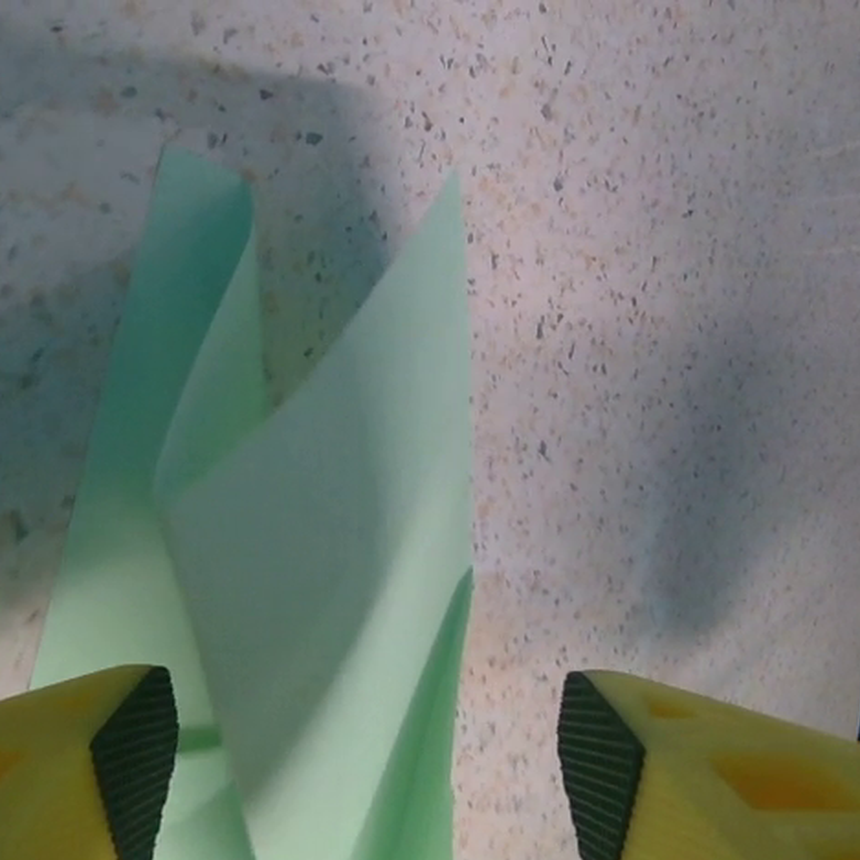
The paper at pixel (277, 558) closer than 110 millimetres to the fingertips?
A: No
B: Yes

B

